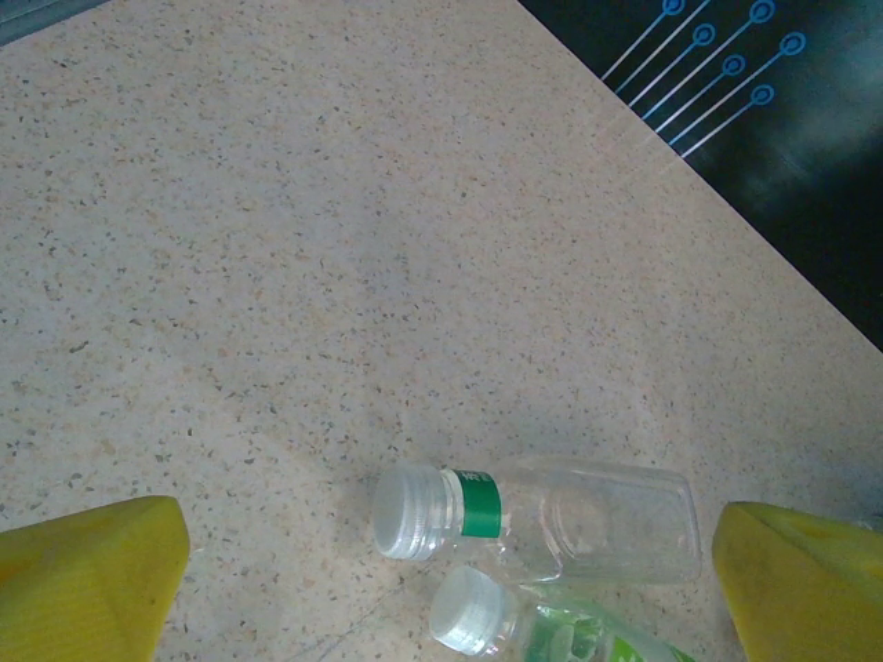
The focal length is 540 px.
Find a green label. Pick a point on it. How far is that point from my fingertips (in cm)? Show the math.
Where the fingertips would meet: at (448, 527), depth ~ 9.3 cm
Green label: at (483, 509), depth ~ 23.3 cm
Forward = object depth - fingertip depth = 23.3 - 9.3 = 14.0 cm
Right of the fingertips ~ 1.7 cm
Down from the fingertips ~ 4.4 cm
Total distance = sqrt(forward**2 + right**2 + down**2) = sqrt(14.0**2 + 1.7**2 + 4.4**2) = 14.8 cm
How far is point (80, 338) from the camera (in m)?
0.228
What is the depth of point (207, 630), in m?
0.211
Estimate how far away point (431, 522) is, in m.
0.223
